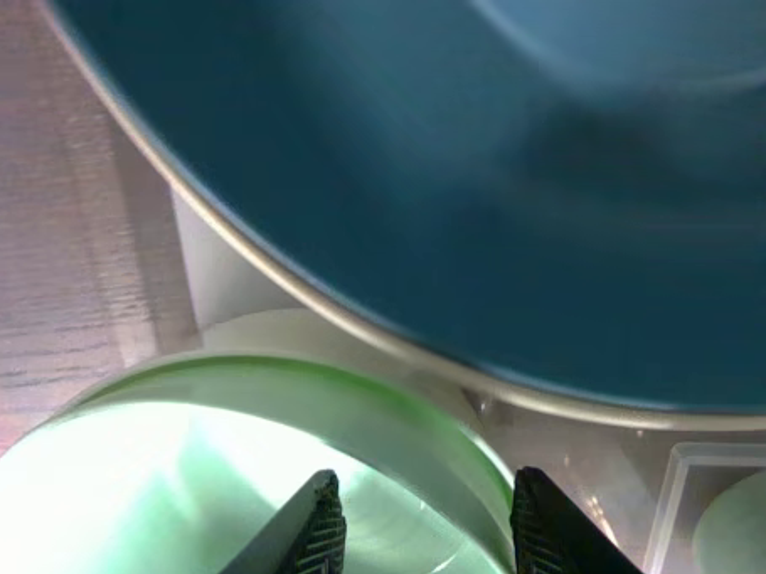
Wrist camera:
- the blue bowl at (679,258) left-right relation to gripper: right
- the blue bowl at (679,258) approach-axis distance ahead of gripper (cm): 3
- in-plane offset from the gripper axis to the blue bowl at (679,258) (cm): 5 right; 3 up
